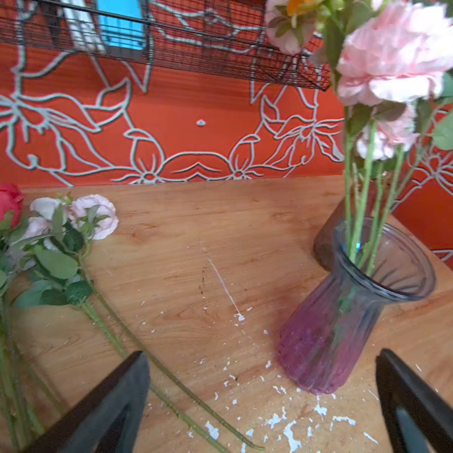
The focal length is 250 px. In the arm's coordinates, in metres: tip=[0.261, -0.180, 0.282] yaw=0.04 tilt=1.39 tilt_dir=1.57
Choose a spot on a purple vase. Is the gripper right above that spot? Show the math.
Purple vase: pixel (328, 327)
Going straight down, the gripper lands: below the image
Offset right in the image ≈ 0.115 m
Offset up in the image ≈ 0.112 m
Image right, in the arm's axes = (cos(yaw), sin(yaw)) = (cos(0.04), sin(0.04)) = (0.999, 0.040)
Image up, in the arm's axes = (-sin(yaw), cos(yaw)) = (-0.040, 0.999)
Move = offset right × image right + offset up × image up = 0.115 × (0.999, 0.040) + 0.112 × (-0.040, 0.999) = (0.110, 0.116) m
New position = tip + move = (0.261, -0.180) + (0.110, 0.116) = (0.371, -0.064) m
Length of the move = √(0.110² + 0.116²) = 0.160 m
Lined up (within 0.02 m)? 0.160 ≥ 0.02, so no
